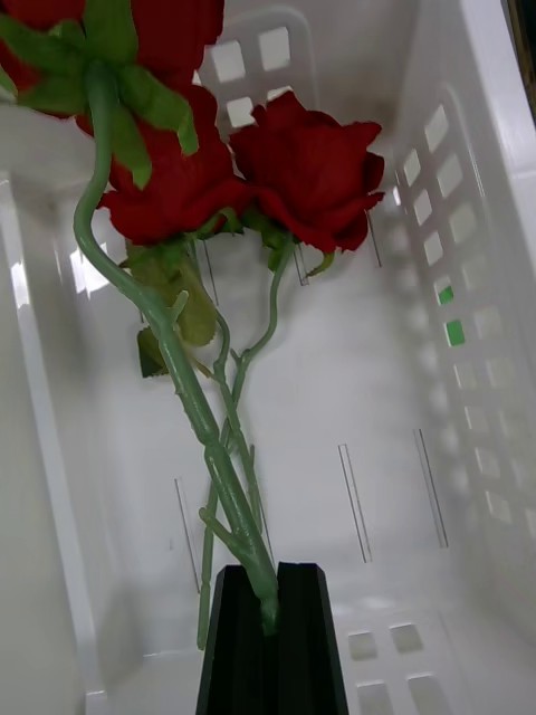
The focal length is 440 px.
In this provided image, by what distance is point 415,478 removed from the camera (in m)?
0.266

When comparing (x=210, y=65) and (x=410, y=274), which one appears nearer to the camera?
(x=210, y=65)

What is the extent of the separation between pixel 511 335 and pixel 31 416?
0.296 meters

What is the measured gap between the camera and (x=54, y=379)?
26.7cm

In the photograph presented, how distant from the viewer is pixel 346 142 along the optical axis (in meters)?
0.214

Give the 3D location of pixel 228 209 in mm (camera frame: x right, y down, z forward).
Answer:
(-18, -79, 231)

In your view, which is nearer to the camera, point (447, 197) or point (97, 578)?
point (447, 197)

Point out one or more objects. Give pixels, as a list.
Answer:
- rose stem (184, 391)

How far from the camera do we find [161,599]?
10.82 inches

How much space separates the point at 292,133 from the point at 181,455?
7.69 inches

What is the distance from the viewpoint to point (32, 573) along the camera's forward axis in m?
0.297

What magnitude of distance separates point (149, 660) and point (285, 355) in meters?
0.206

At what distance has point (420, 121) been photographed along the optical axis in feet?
0.757

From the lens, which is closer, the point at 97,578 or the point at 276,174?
the point at 276,174

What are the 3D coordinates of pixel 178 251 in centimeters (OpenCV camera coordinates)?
(-5.0, -6.3, 25.8)

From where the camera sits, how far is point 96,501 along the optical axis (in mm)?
278

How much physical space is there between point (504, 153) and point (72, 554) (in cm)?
29.3

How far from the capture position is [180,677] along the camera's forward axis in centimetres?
25.0
